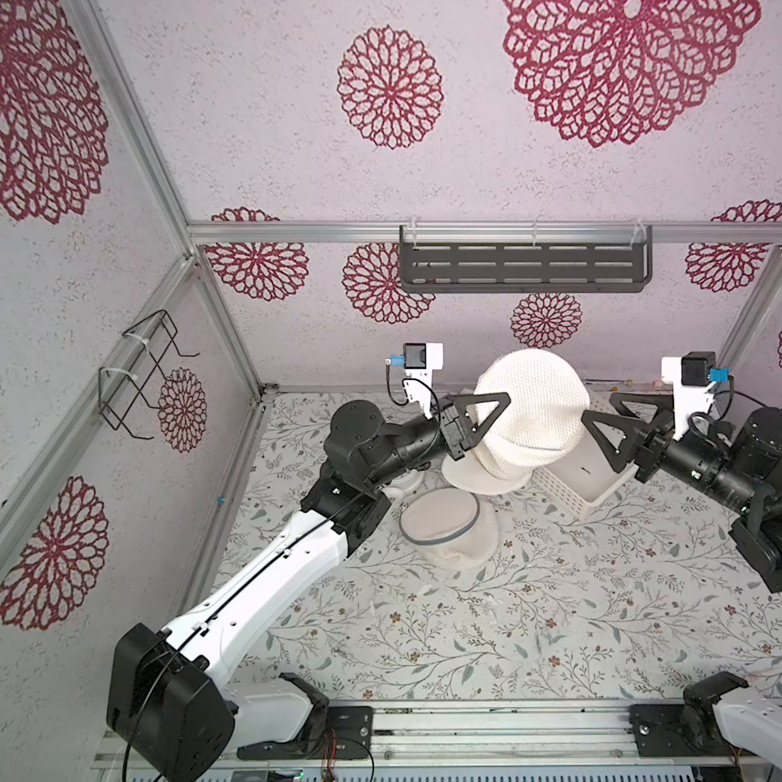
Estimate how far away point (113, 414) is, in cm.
72.8
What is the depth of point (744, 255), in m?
1.028
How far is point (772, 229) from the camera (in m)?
0.961
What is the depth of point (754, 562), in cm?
47.0
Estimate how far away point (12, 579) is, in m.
0.606
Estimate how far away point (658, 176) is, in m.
0.896
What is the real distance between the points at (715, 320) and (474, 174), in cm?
66.1
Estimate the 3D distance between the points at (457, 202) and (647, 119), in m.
0.353
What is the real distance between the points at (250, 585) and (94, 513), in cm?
45.9
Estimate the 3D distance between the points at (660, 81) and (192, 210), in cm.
85.9
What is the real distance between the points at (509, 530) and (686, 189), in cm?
73.6
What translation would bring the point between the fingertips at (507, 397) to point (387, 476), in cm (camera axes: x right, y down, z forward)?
-14.8, 9.8, -4.0
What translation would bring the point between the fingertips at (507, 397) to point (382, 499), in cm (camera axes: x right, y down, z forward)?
-15.0, 12.2, -6.4
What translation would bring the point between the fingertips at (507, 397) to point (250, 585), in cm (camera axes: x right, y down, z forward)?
-25.9, 19.0, -16.2
